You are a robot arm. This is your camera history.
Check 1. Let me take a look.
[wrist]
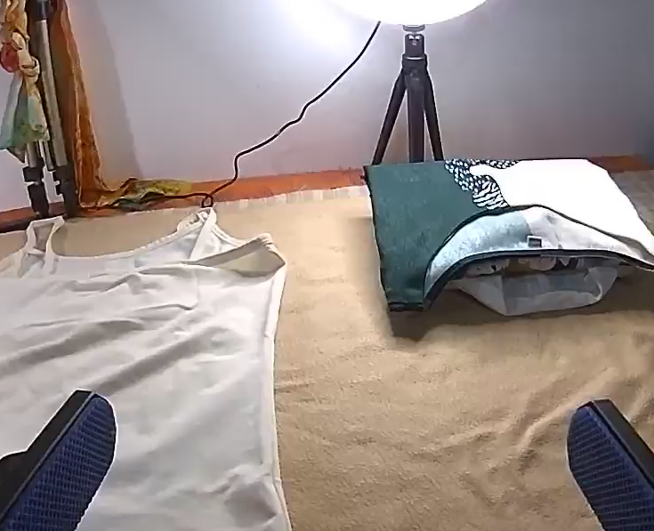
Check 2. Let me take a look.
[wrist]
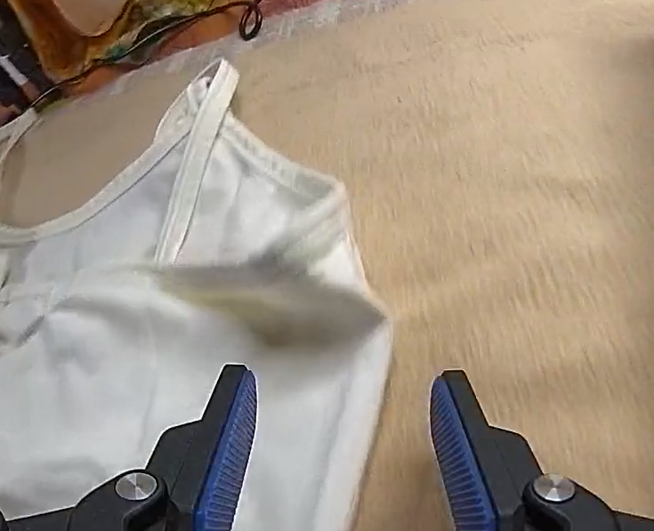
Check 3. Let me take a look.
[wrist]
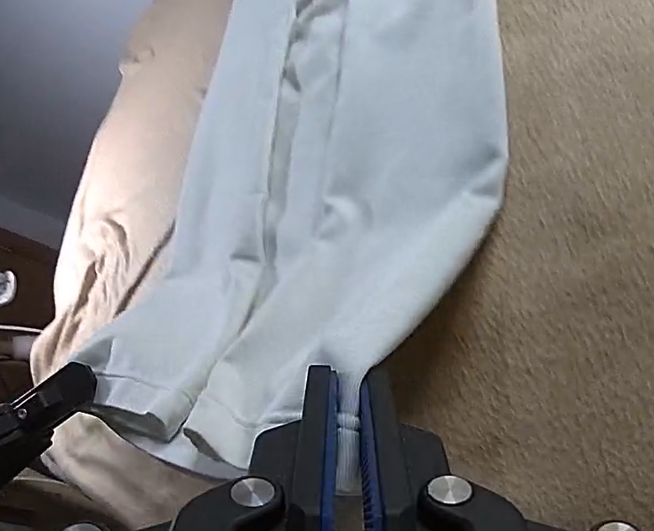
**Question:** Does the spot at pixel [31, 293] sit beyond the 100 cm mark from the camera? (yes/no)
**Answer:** yes

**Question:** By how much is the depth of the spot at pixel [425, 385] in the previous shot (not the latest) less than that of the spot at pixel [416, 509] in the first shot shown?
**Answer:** 16.2 cm

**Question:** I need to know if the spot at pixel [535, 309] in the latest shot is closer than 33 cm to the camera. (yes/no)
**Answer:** yes

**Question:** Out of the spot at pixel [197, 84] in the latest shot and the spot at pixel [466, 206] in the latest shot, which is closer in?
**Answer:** the spot at pixel [466, 206] in the latest shot

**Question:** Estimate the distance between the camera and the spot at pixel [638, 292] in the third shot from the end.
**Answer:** around 48.3 cm

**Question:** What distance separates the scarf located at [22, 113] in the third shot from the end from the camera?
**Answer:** around 61.2 cm

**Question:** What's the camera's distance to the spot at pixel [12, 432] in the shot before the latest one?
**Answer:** around 20.9 cm

